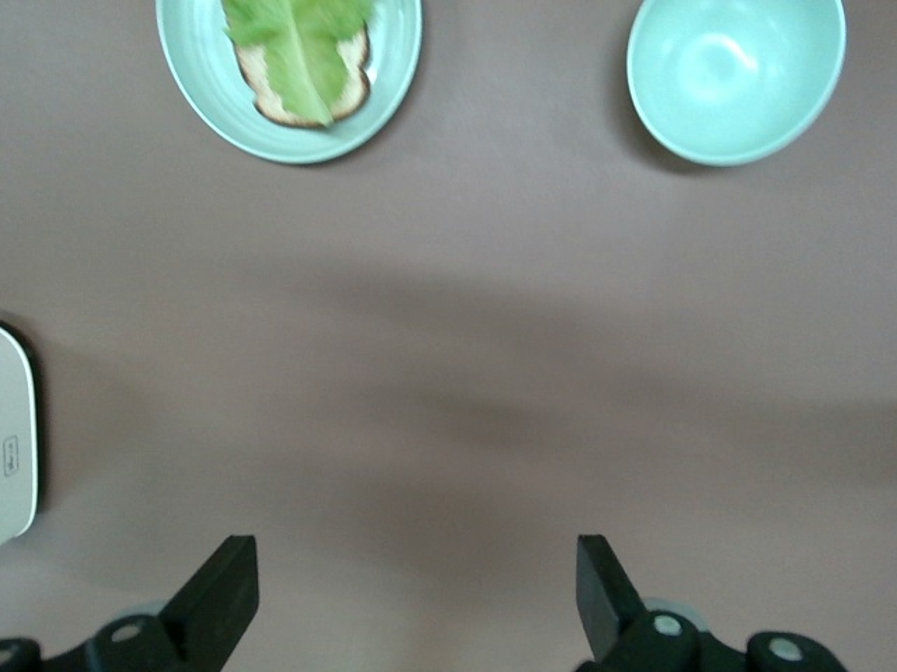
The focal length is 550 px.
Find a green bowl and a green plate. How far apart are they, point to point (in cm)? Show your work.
Green bowl: at (730, 76), depth ≈ 39.3 cm
Green plate: at (198, 48), depth ≈ 41.9 cm
Offset across the image ≈ 40.2 cm
Depth offset = 41.9 - 39.3 = 2.6 cm
Total distance = √(offset across the image² + depth offset²) = √(40.2² + 2.6²) = 40.3 cm
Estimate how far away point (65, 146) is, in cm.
46.2
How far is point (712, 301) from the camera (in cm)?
44.9
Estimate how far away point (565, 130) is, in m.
0.42
